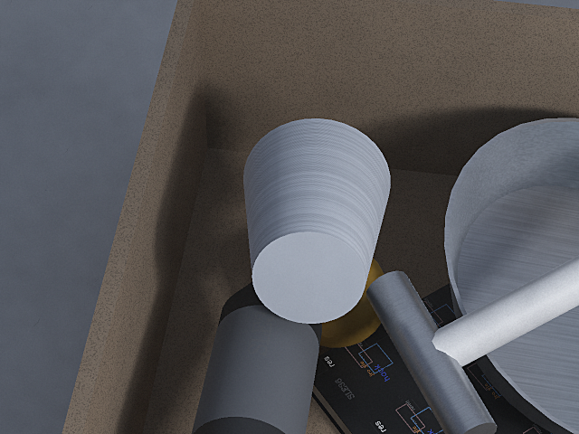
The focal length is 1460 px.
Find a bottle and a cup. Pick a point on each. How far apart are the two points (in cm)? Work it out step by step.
Bottle: pixel (258, 371), depth ≈ 80.6 cm
Cup: pixel (314, 217), depth ≈ 80.3 cm
Gap in the image plane ≈ 9.0 cm
Depth gap = 80.6 - 80.3 = 0.3 cm
Straight-line distance = sqrt(gap in the image plane^2 + depth gap^2) = sqrt(9.0^2 + 0.3^2) = 9.0 cm
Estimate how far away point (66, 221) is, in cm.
104.1
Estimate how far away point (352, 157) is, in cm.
85.1
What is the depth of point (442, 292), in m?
0.98
